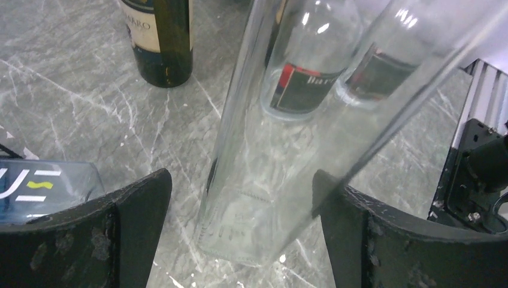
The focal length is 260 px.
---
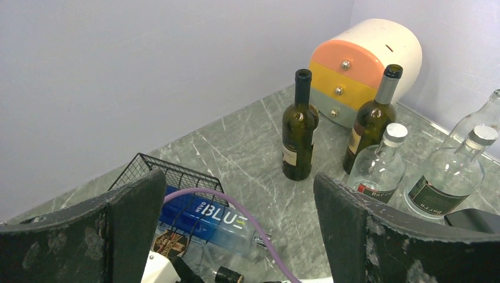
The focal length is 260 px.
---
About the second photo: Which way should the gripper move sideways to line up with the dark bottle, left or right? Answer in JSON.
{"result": "right"}
